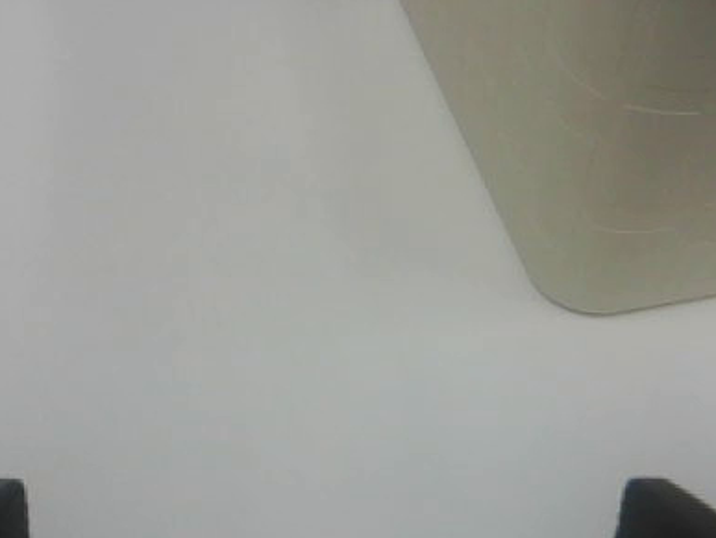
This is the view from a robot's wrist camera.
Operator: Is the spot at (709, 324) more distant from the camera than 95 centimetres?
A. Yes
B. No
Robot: B
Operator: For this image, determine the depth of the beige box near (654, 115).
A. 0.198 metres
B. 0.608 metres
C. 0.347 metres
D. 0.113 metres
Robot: C
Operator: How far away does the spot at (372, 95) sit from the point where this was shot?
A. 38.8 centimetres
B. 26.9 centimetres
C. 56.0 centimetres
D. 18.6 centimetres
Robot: C
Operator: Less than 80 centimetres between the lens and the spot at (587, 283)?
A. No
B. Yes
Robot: B
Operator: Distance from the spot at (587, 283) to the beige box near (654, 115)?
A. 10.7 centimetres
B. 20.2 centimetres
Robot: A
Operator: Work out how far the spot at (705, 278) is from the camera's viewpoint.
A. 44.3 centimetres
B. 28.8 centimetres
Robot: A
